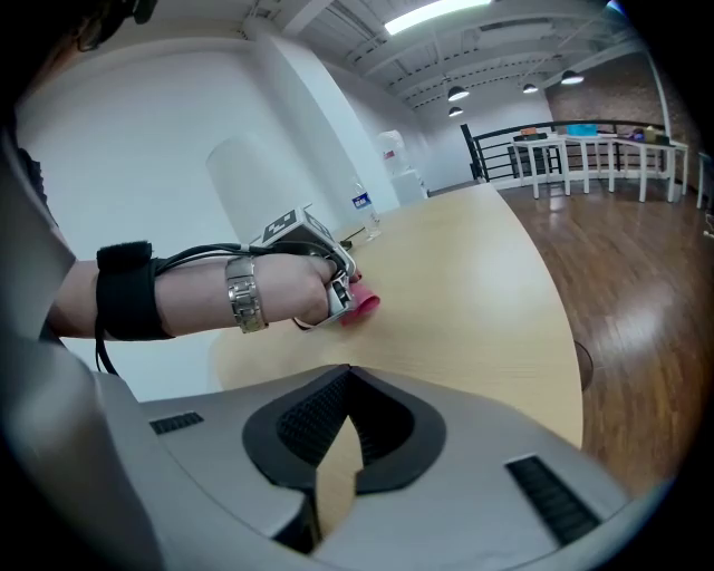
[INFO] the cloth located at 359,307 depth value: 0.30 m.
[INFO] the spot at pixel 320,345 depth value: 0.29 m.
[INFO] the spot at pixel 478,288 depth value: 0.22 m.
[INFO] the spot at pixel 345,129 depth value: 1.04 m.
[INFO] the spot at pixel 363,134 depth value: 1.23 m.
[INFO] the spot at pixel 472,342 depth value: 0.16 m.
[INFO] range to the spot at pixel 360,133: 1.21 m.
